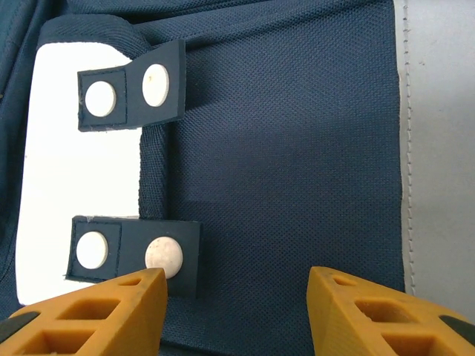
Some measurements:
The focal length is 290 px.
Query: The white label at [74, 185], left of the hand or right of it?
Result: left
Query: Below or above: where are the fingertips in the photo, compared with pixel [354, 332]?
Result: above
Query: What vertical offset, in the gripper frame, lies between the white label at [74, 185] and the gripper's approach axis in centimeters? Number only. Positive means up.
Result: 1.4
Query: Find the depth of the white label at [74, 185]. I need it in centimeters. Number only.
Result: 12.3
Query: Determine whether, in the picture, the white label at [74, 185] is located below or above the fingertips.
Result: above
